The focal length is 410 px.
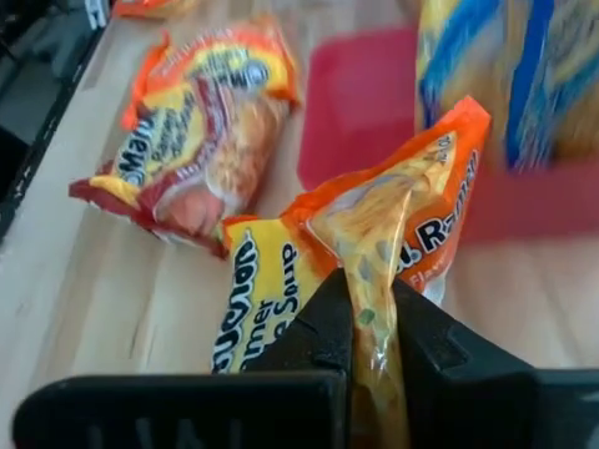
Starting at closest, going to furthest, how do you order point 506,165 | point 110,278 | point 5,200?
point 506,165 < point 110,278 < point 5,200

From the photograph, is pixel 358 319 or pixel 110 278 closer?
pixel 358 319

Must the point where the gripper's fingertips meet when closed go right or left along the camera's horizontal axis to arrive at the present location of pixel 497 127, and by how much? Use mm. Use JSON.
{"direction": "right", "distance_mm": 65}

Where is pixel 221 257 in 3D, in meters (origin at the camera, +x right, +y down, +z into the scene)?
(-0.046, 0.019, 0.246)

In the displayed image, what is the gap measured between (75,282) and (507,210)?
26.9cm

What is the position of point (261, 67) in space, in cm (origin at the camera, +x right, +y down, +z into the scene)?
(-2.9, -12.2, 32.1)

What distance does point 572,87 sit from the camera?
0.15 meters

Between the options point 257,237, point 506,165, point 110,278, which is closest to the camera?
point 257,237

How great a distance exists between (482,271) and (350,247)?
5.39 inches

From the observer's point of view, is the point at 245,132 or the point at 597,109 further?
the point at 245,132

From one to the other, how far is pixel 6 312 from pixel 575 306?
1.119ft

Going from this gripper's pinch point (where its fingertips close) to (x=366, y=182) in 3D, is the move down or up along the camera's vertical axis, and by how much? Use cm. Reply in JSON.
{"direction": "up", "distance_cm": 3.2}

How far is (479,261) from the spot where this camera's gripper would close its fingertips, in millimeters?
129

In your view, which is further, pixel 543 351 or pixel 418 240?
pixel 543 351

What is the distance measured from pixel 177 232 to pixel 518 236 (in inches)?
7.64

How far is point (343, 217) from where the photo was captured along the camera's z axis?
4.54 inches

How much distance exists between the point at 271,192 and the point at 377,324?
0.672 ft

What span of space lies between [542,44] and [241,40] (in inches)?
9.51

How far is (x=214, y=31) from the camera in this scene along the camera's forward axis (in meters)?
0.34

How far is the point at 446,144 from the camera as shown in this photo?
0.405ft

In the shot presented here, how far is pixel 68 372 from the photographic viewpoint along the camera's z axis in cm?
24.4

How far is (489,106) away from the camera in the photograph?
166mm

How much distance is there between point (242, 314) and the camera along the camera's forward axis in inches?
4.85

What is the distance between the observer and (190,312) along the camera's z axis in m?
0.24

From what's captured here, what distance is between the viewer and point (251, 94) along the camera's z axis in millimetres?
289

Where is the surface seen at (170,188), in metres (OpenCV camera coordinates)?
(-0.080, -0.022, 0.262)

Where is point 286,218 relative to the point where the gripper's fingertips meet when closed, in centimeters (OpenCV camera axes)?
(-2.3, -2.0, 3.3)
